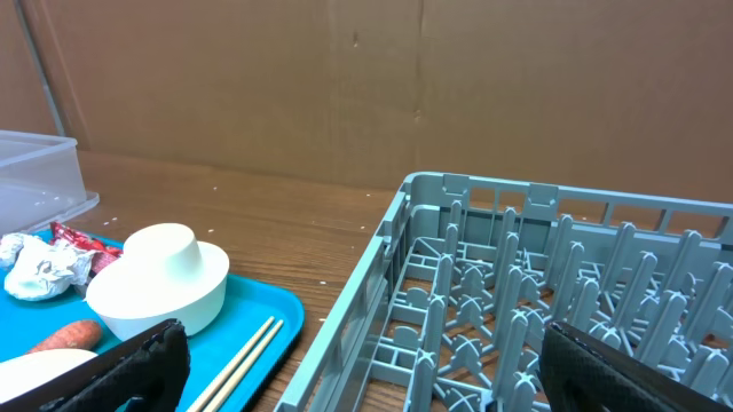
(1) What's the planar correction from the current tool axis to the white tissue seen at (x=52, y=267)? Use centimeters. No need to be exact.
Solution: Left 31 cm, down 14 cm.
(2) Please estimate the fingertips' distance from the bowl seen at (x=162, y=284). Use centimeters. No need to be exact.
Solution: About 29 cm.
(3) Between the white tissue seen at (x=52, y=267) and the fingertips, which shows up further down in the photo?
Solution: The fingertips.
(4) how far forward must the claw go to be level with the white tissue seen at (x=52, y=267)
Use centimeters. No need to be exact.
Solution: About 24 cm.
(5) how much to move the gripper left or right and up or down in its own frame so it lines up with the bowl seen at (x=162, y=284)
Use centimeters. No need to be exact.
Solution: Left 18 cm, down 12 cm.
